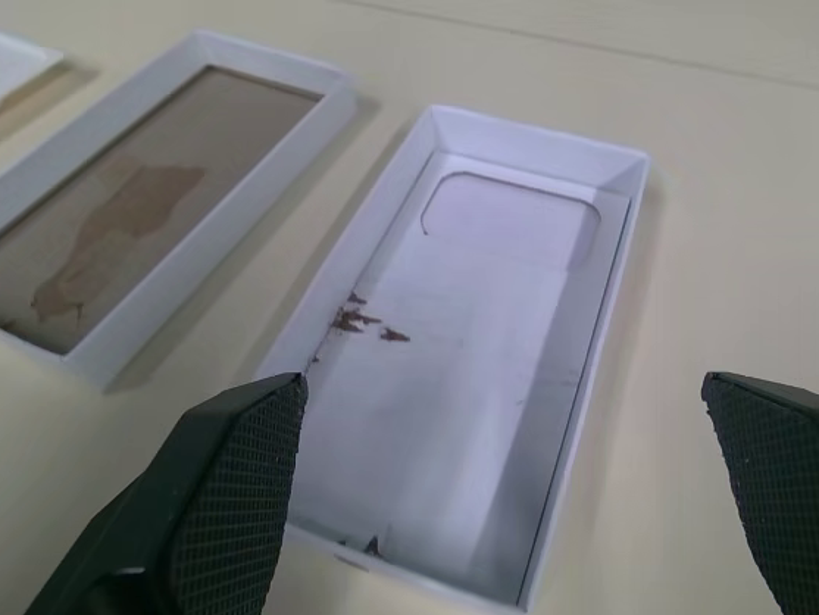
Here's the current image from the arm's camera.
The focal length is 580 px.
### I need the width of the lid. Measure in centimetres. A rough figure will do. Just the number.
10

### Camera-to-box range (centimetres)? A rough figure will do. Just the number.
23

